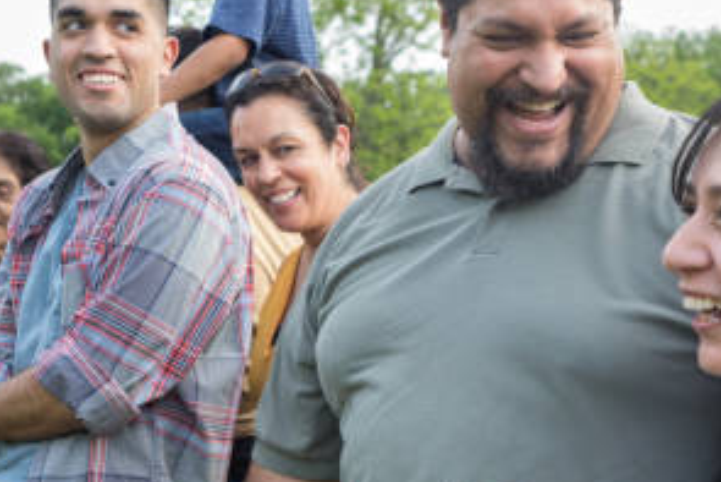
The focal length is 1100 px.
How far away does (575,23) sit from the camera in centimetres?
207

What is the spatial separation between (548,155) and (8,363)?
5.94 feet

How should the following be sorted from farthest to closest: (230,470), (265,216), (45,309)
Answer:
(265,216) → (230,470) → (45,309)

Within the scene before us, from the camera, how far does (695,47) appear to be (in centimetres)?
7526

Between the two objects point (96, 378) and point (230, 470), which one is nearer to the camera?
point (96, 378)

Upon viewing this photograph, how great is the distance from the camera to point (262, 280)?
4.02 m

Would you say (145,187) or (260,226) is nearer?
(145,187)

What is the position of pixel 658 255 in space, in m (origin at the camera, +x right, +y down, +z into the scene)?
(0.53, 0.03, 1.97)

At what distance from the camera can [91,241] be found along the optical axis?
2.84m

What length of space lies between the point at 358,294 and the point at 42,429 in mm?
979

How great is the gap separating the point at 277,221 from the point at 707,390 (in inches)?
84.7

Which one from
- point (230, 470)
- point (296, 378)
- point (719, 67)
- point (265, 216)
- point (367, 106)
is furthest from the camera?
point (719, 67)

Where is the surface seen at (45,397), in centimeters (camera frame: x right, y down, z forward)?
(-77, 38, 265)

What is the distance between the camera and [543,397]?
192 centimetres

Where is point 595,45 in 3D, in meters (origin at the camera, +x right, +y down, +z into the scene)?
(0.44, -0.37, 2.09)

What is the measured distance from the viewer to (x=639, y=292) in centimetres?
194

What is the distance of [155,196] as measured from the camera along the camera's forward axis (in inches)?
111

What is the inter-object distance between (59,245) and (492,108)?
143cm

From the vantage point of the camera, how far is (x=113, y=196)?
112 inches

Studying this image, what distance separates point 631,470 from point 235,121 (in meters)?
2.35

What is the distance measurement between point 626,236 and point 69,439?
150cm

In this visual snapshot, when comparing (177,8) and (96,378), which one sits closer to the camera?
(96,378)

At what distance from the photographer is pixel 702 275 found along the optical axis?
5.49ft
